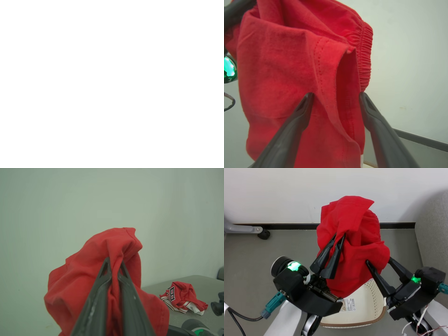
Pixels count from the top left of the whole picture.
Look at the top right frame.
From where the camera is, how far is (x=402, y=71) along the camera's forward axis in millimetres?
520

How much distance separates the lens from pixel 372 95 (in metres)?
0.696

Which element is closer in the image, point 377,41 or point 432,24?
point 432,24

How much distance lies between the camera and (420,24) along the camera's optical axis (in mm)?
405

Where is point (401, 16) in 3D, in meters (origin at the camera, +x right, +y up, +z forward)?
(0.251, 0.258, 0.435)

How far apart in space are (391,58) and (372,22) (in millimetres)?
181

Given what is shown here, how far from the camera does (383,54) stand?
0.551 meters

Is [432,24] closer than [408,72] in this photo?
Yes

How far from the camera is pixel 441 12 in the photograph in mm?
351

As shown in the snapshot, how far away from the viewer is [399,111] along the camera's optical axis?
0.606 meters

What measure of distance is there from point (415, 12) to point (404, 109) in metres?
0.439

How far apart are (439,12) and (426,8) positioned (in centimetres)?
4.3

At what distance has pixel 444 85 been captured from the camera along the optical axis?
42.4 centimetres

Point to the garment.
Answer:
(296,60)

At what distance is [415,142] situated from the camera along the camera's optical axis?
23.63 inches

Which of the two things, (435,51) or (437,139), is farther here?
(437,139)

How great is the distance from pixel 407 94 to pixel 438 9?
350mm

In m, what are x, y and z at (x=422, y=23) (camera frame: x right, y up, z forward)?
(0.311, 0.215, 0.398)
